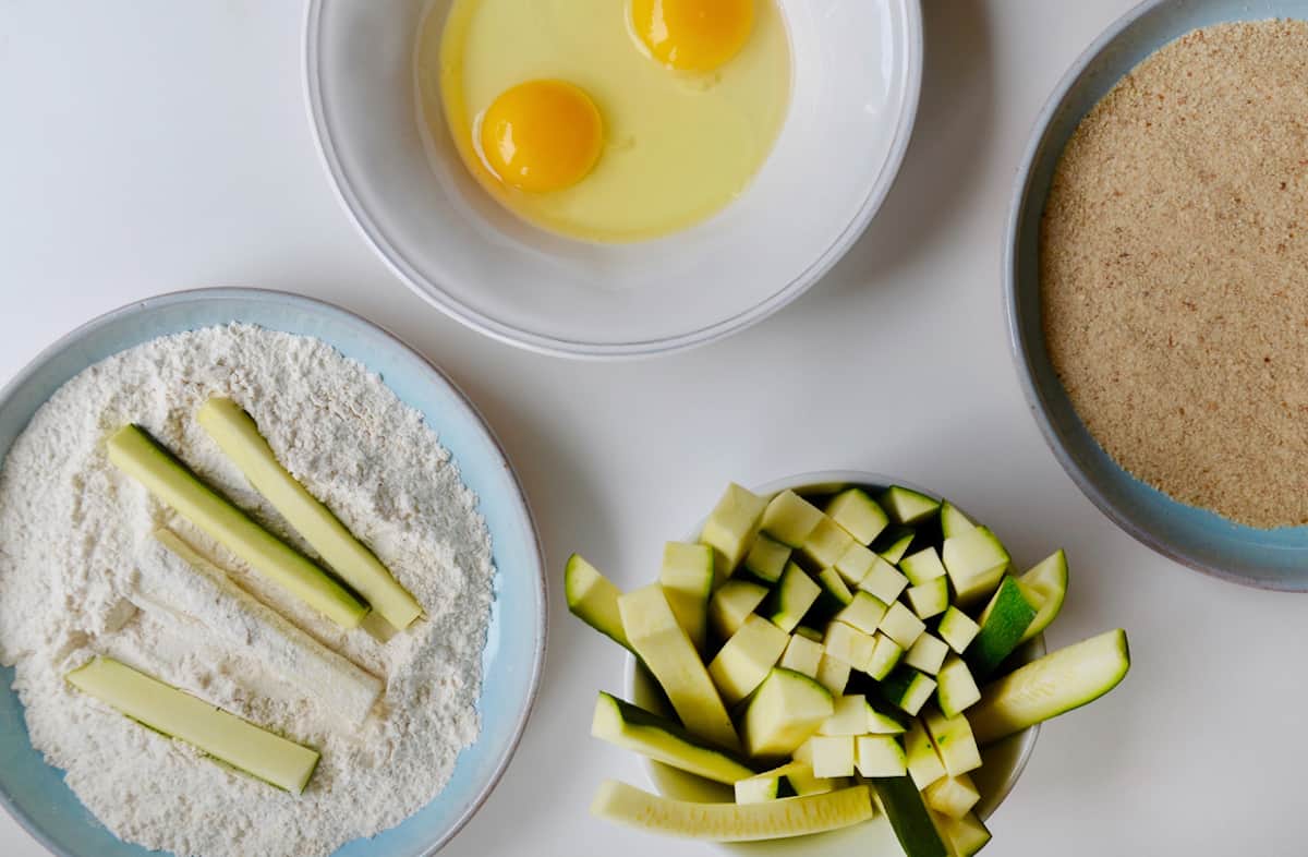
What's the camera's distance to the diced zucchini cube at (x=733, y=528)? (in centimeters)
41.2 centimeters.
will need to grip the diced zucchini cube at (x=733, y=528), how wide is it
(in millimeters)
It measures about 15 millimeters.
